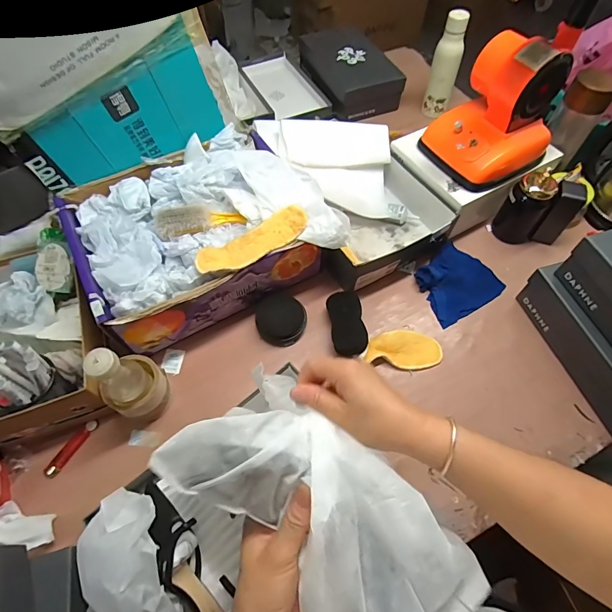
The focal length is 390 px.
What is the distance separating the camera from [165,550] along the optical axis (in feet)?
1.580

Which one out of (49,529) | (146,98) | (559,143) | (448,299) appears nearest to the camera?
(49,529)

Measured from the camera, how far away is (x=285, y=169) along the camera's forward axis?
27.27 inches

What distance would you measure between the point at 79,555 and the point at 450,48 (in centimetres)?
118.7

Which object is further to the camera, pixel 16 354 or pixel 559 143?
pixel 559 143

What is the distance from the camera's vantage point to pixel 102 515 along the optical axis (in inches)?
19.30

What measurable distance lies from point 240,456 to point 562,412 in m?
0.601

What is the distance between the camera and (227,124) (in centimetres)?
77.1

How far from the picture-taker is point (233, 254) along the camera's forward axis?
2.127ft

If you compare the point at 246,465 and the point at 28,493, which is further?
the point at 28,493

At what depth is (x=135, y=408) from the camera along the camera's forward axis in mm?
578

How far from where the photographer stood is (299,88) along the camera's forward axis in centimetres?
113.4

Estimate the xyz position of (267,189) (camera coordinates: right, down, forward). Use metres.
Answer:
(-0.069, -0.208, 0.689)

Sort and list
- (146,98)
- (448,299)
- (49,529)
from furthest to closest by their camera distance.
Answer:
(448,299) > (146,98) > (49,529)

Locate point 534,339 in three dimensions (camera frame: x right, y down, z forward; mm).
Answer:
(420, 62, 713)

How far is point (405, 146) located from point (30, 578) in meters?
0.927

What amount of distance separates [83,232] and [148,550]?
510mm

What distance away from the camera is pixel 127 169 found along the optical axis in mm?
734

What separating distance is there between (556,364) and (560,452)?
155mm

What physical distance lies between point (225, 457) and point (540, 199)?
0.757 metres

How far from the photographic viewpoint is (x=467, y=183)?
75.7 centimetres

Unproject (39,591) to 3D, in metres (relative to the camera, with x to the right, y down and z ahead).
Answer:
(-0.316, 0.338, 0.459)

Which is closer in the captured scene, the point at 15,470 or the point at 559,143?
the point at 15,470
